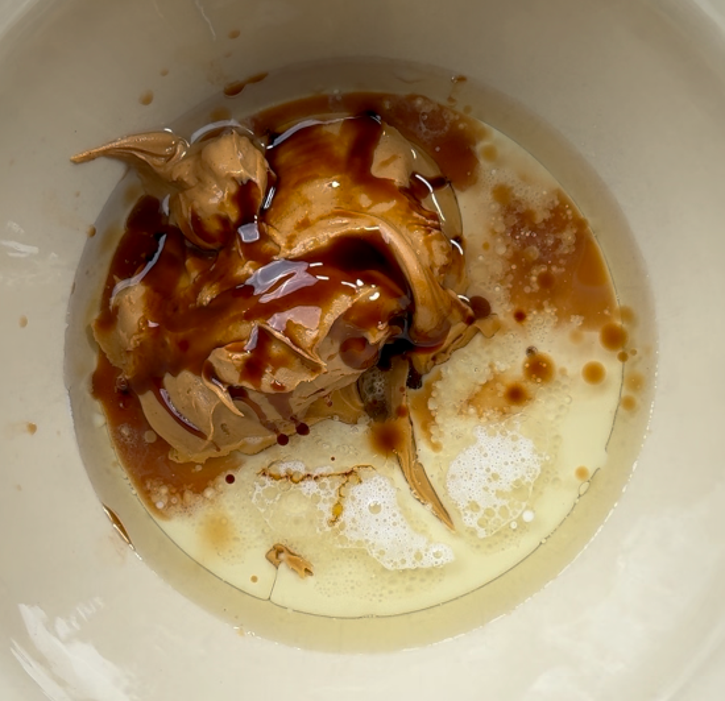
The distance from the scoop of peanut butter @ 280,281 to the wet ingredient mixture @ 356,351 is 0.02 m.
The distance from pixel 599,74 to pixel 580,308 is 0.05 m.
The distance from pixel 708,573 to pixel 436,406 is 0.07 m.
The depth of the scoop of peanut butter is 0.21 m.
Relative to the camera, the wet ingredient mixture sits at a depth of 0.22 m.
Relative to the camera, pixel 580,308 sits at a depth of 0.24 m.
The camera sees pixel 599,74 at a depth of 0.21 m.
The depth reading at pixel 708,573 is 0.21 m.
